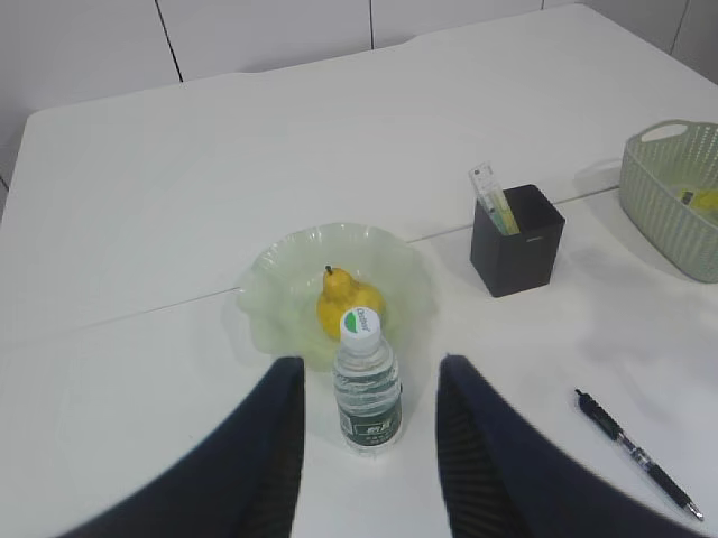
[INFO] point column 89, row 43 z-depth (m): 1.02
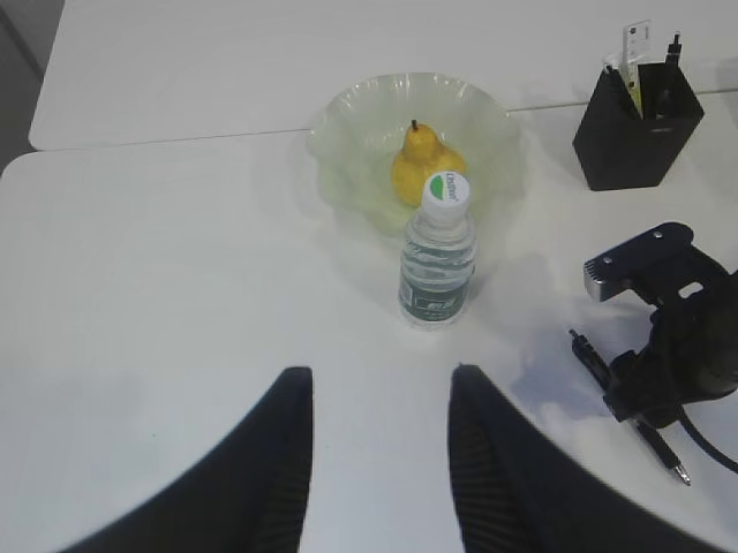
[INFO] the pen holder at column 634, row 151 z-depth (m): 0.54
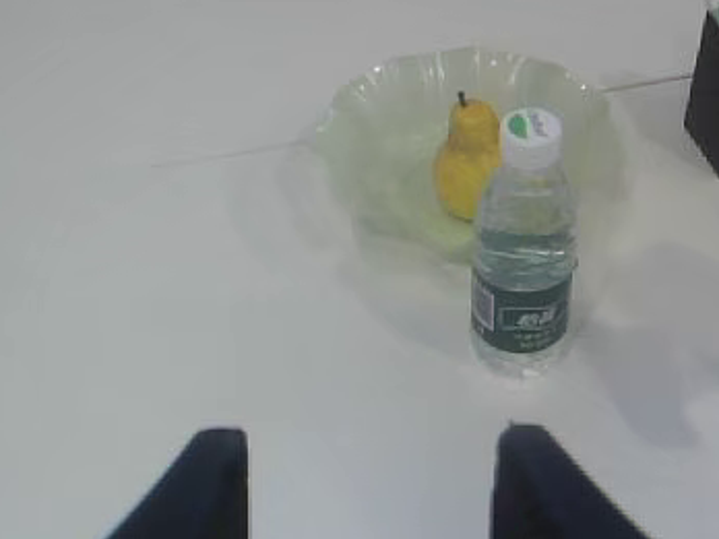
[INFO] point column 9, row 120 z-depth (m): 0.85
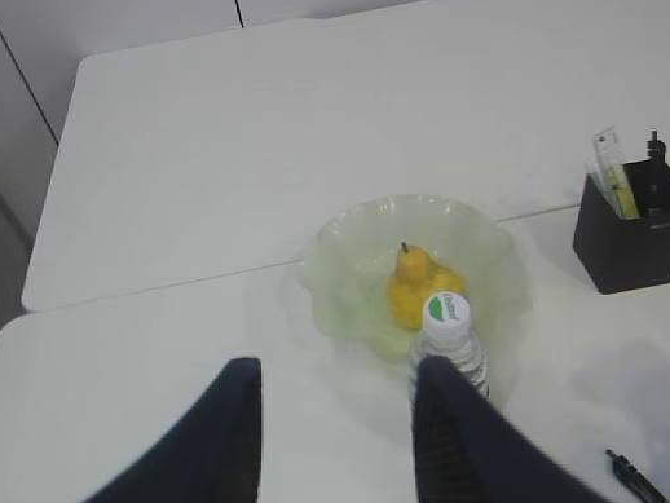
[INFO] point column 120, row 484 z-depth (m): 0.08
